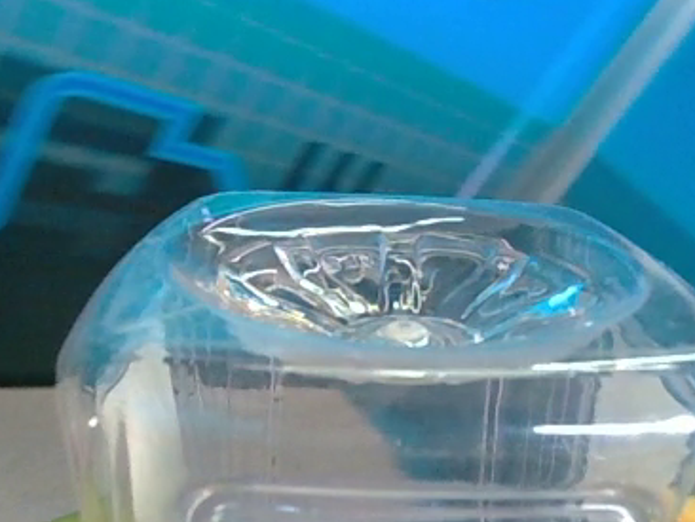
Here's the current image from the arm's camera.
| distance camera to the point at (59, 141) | 52.3 cm |
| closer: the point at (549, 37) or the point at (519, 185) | the point at (549, 37) |
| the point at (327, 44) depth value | 58.8 cm |
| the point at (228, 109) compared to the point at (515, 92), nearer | the point at (228, 109) |
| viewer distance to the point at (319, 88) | 61.5 cm |
